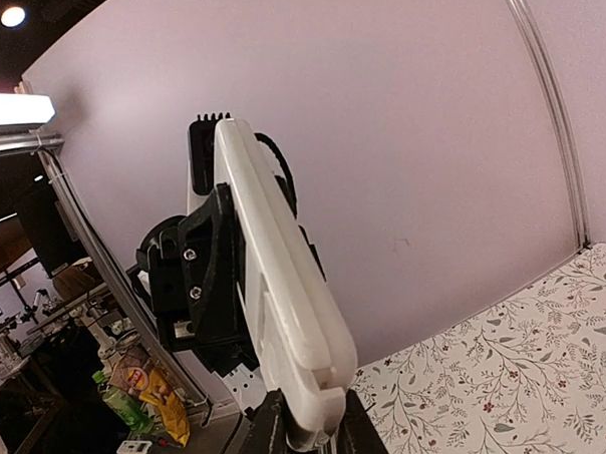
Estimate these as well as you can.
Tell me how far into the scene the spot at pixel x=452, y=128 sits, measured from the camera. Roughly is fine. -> approximately 602 millimeters
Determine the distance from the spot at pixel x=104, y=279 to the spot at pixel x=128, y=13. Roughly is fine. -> approximately 554 millimeters
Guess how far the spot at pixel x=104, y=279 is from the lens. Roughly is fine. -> approximately 647 millimeters
